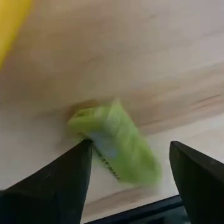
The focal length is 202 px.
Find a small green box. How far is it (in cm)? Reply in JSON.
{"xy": [114, 149], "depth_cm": 11.0}
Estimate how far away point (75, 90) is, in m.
0.10
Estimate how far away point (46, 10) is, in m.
0.08
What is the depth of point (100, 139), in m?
0.11
